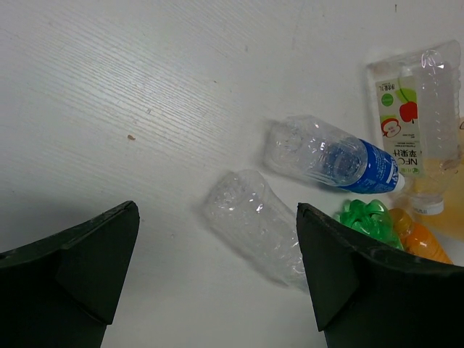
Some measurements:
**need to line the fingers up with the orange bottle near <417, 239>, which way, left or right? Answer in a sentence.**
In this image, the orange bottle near <417, 239> sits on the gripper's right.

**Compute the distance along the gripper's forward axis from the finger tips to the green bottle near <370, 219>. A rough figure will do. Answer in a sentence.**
The approach-axis offset between the TCP and the green bottle near <370, 219> is 4in.

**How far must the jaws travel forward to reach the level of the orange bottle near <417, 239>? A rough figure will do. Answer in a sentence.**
Measured along the approach axis, the fingertips are short of the orange bottle near <417, 239> by 4in.

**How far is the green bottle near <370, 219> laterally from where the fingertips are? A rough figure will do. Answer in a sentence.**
The left/right gap between the gripper fingers and the green bottle near <370, 219> measures 8in right.

